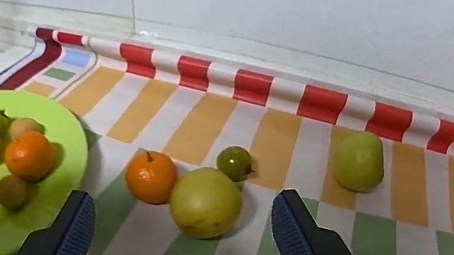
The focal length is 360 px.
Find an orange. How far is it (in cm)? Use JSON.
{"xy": [150, 178], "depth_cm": 25.8}
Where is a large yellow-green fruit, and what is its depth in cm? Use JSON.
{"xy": [205, 203], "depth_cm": 22.5}
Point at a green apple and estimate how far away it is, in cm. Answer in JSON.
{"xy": [357, 162], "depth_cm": 26.1}
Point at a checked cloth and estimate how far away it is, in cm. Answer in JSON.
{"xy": [383, 241], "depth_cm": 23.3}
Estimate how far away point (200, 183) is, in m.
0.233
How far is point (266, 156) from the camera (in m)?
0.315
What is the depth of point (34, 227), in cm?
22.4
